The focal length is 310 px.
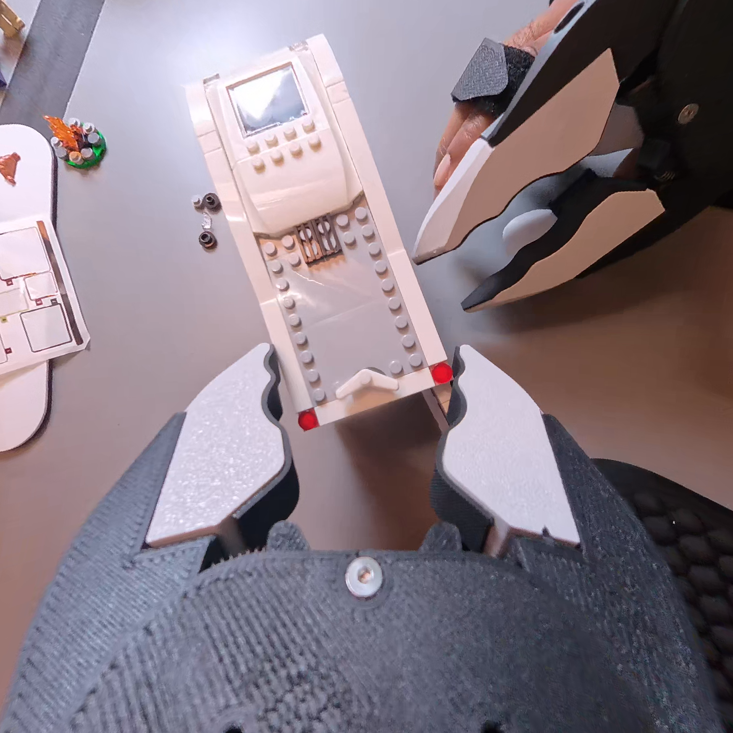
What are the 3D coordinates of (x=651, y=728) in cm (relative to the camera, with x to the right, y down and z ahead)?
(3.4, 4.3, 3.7)

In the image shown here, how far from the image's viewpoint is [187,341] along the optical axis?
0.206 meters

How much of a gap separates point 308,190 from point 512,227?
0.135 meters

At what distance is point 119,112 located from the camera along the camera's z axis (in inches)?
8.72

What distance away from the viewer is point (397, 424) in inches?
7.81

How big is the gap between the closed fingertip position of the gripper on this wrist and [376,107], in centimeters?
19.0

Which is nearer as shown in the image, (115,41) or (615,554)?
(615,554)

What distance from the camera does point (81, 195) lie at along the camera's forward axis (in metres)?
0.216

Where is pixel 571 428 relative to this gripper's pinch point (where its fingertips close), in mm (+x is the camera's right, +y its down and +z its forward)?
(131, 49, 51)

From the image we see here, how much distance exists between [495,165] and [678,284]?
0.176 m

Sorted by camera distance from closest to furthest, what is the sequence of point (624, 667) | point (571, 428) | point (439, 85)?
point (624, 667), point (571, 428), point (439, 85)

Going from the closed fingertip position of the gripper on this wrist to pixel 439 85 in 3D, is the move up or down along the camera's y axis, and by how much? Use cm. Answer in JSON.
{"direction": "up", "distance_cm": 19.0}

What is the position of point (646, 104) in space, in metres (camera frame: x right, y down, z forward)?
(0.101, -0.095, 0.111)

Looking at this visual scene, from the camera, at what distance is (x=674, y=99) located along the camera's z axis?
0.106m

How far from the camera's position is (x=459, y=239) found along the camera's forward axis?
0.141 meters

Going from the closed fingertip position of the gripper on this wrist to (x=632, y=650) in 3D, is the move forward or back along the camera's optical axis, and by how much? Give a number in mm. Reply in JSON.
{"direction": "back", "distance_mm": 99}

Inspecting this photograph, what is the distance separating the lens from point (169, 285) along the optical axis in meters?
0.210

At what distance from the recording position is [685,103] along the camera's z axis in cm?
10.7

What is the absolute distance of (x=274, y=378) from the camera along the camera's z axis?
0.335 ft

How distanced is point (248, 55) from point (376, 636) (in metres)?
0.332

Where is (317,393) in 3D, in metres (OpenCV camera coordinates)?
(-0.019, 0.011, 0.121)

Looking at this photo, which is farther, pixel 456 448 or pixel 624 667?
pixel 456 448

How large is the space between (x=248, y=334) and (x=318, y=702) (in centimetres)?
19.3

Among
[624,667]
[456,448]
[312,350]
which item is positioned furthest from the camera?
[312,350]

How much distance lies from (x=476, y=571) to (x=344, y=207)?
0.418 ft

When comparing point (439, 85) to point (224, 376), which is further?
point (439, 85)

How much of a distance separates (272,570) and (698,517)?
0.238m
